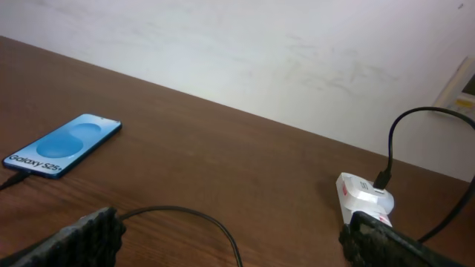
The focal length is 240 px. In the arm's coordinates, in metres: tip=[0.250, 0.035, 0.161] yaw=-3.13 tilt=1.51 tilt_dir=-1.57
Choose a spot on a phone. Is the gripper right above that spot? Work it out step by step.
Phone: at (55, 153)
Spot straight below the gripper: below the picture
Error right in the picture ≈ -0.222 m
Error up in the picture ≈ 0.209 m
Picture right, in the arm's axes = (cos(yaw), sin(yaw)) = (cos(-3.13), sin(-3.13)) = (-1.000, -0.012)
Picture up, in the arm's axes = (-sin(yaw), cos(yaw)) = (0.012, -1.000)
Move = error right × picture right + error up × picture up = -0.222 × (-1.000, -0.012) + 0.209 × (0.012, -1.000) = (0.225, -0.206) m
Target = tip + move = (0.250, 0.035) + (0.225, -0.206) = (0.475, -0.171) m
Length of the move = √(0.225² + (-0.206)²) = 0.305 m
Lined up (within 0.02 m)? 0.305 ≥ 0.02, so no
